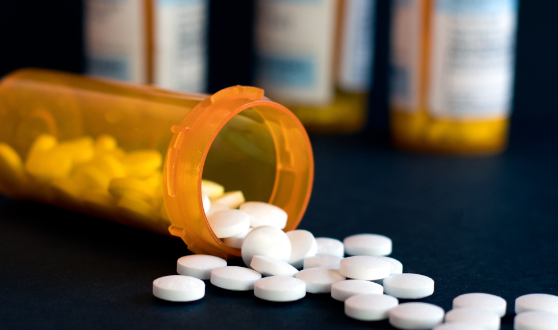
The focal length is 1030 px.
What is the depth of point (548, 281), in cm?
20.3
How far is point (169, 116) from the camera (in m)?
0.212
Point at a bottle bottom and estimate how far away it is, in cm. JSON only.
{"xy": [447, 134], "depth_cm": 29.8}
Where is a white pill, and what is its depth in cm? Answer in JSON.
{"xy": [179, 288], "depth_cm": 18.6}
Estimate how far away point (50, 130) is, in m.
0.231
